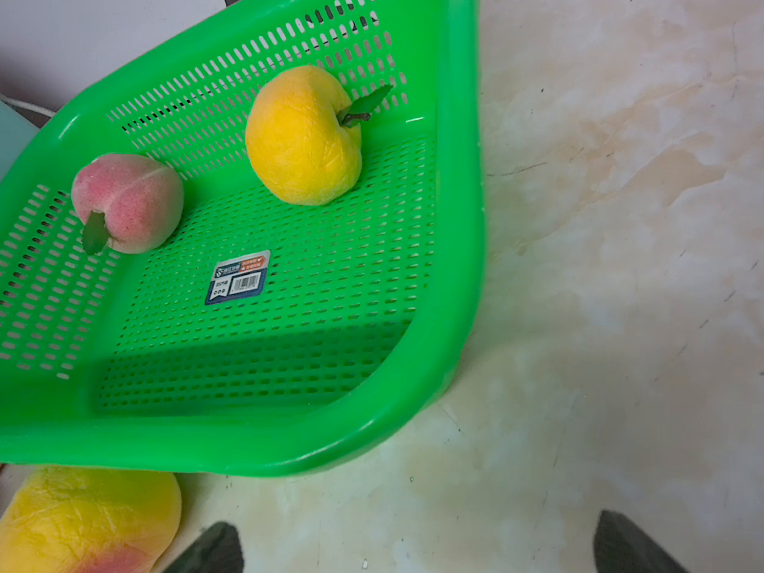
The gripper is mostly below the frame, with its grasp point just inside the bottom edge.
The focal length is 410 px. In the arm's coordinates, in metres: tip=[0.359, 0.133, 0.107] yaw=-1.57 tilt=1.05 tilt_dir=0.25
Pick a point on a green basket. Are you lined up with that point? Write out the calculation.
Green basket: pixel (74, 360)
Where the gripper would land if it went straight down: (510, 558)
Error right in the image ≈ -0.317 m
Error up in the image ≈ 0.123 m
Image right, in the arm's axes = (cos(yaw), sin(yaw)) = (cos(-1.57), sin(-1.57)) = (0.001, -1.000)
Image up, in the arm's axes = (-sin(yaw), cos(yaw)) = (1.000, 0.001)
Move = error right × image right + error up × image up = -0.317 × (0.001, -1.000) + 0.123 × (1.000, 0.001) = (0.123, 0.317) m
New position = tip + move = (0.359, 0.133) + (0.123, 0.317) = (0.482, 0.450) m
Distance to move = √(0.123² + 0.317²) = 0.340 m
Lined up (within 0.02 m)? 0.340 ≥ 0.02, so no
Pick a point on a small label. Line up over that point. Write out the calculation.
Small label: pixel (241, 276)
Where the gripper would land if it went straight down: (510, 558)
Error right in the image ≈ -0.177 m
Error up in the image ≈ 0.168 m
Image right, in the arm's axes = (cos(yaw), sin(yaw)) = (cos(-1.57), sin(-1.57)) = (0.001, -1.000)
Image up, in the arm's axes = (-sin(yaw), cos(yaw)) = (1.000, 0.001)
Move = error right × image right + error up × image up = -0.177 × (0.001, -1.000) + 0.168 × (1.000, 0.001) = (0.168, 0.177) m
New position = tip + move = (0.359, 0.133) + (0.168, 0.177) = (0.527, 0.310) m
Distance to move = √(0.168² + 0.177²) = 0.244 m
Already lined up (within 0.02 m)? 0.244 ≥ 0.02, so no
